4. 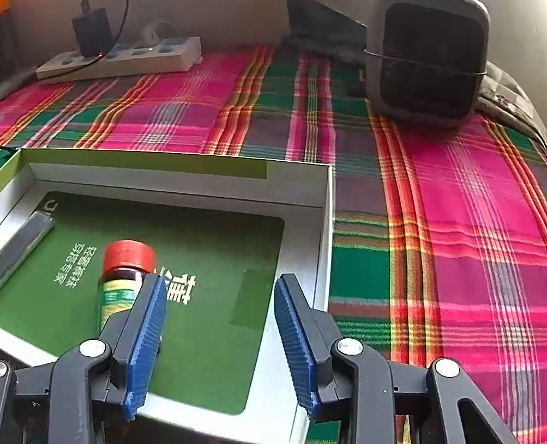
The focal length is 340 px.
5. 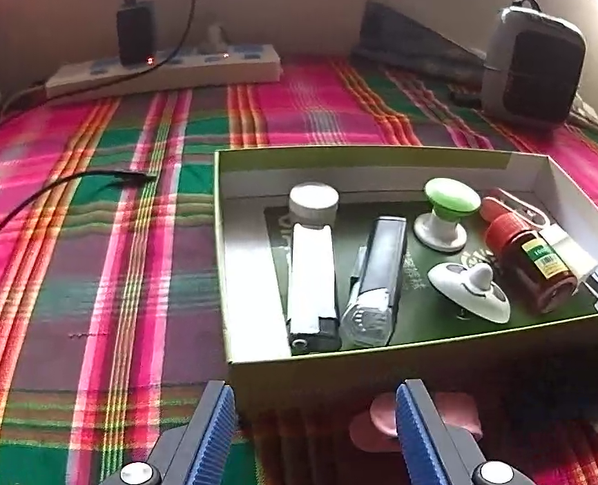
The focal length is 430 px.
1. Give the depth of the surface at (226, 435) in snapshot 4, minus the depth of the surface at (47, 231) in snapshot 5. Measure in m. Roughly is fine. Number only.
-0.14
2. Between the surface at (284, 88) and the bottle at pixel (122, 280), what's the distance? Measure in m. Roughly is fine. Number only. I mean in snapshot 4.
0.28
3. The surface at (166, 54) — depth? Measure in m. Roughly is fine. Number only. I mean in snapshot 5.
0.44
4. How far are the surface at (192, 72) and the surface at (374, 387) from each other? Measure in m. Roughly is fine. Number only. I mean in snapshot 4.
0.40
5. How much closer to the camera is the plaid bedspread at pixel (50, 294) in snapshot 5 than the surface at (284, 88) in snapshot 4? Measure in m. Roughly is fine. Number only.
0.15
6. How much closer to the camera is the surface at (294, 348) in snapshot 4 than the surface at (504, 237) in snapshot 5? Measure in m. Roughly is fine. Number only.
0.13
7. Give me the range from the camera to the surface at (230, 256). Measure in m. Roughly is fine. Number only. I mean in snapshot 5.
0.22
